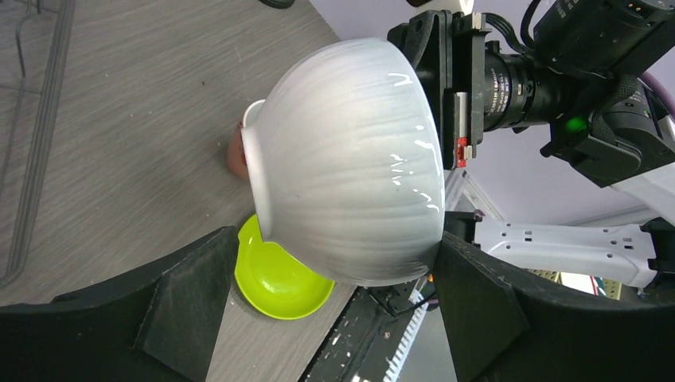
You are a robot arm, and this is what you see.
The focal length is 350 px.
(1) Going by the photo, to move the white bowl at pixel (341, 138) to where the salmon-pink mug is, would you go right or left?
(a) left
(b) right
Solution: (a) left
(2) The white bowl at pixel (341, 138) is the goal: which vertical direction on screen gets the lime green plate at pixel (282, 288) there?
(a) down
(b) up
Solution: (b) up
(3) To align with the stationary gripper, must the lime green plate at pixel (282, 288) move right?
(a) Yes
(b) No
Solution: (a) Yes
